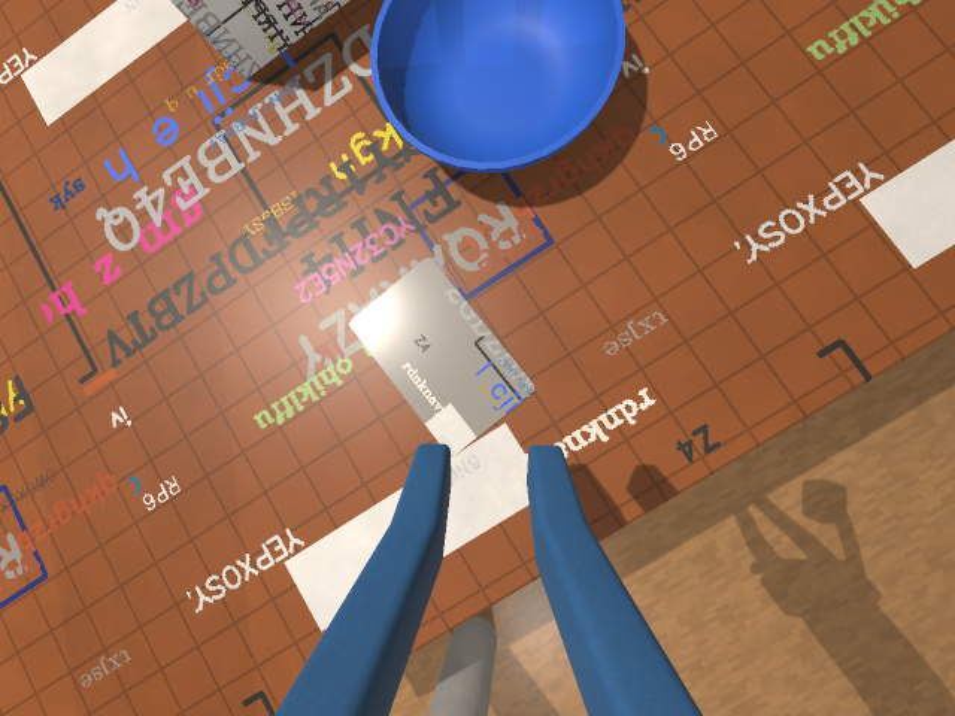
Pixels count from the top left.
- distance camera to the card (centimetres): 21
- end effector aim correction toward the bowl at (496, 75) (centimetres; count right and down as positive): [+0, -11]
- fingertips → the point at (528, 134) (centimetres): 17
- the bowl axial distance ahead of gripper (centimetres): 16
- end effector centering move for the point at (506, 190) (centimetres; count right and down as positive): [+1, -6]
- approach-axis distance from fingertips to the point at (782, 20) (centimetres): 16
